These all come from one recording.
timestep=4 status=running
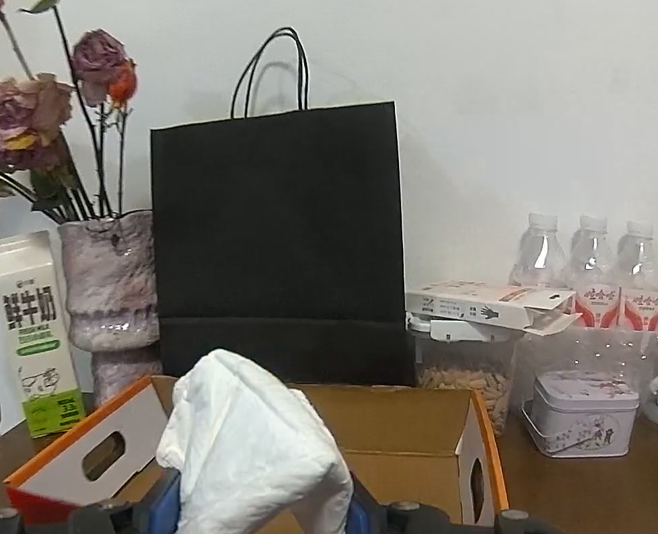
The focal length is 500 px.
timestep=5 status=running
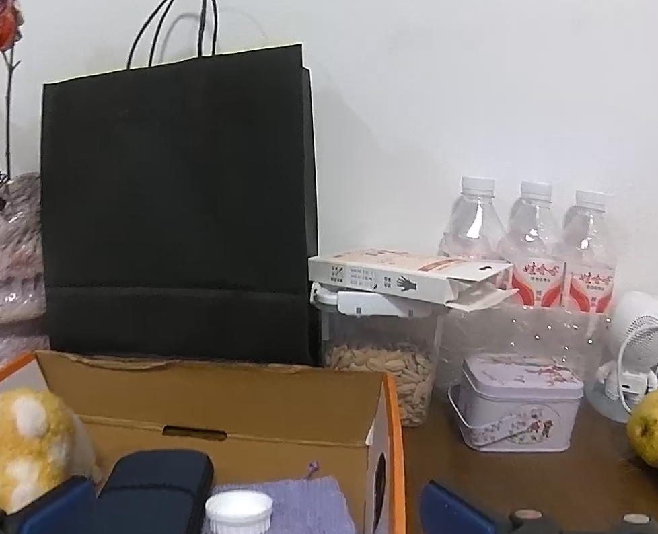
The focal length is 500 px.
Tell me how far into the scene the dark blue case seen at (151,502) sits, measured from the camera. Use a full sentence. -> The dark blue case seen at (151,502) lies at roughly 25.1 centimeters from the camera.
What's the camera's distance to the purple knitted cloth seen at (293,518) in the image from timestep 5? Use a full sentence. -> In camera coordinates, the purple knitted cloth seen at (293,518) in the image from timestep 5 has a depth of 27.6 centimeters.
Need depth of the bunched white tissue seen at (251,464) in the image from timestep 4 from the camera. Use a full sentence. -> Measured from the camera, the bunched white tissue seen at (251,464) in the image from timestep 4 is 11.0 centimeters away.
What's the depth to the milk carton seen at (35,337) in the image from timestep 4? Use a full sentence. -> The estimated depth of the milk carton seen at (35,337) in the image from timestep 4 from the camera is 47.3 centimeters.
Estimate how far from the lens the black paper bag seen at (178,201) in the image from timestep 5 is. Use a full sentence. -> From the look of it, the black paper bag seen at (178,201) in the image from timestep 5 is 39.6 centimeters from the camera.
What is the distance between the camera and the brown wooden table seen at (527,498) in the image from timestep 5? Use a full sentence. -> Along the camera's viewing axis, the brown wooden table seen at (527,498) in the image from timestep 5 is 32.5 centimeters out.
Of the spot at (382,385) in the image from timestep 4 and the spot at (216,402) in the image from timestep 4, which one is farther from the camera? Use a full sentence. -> Comparing how far the spot at (216,402) in the image from timestep 4 and the spot at (382,385) in the image from timestep 4 are from the camera, the farther is the spot at (382,385) in the image from timestep 4.
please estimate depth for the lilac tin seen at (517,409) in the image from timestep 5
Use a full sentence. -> The lilac tin seen at (517,409) in the image from timestep 5 lies at roughly 38.2 centimeters from the camera.
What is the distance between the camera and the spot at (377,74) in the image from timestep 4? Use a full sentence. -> The distance from the camera to the spot at (377,74) in the image from timestep 4 comes out to 53.6 centimeters.
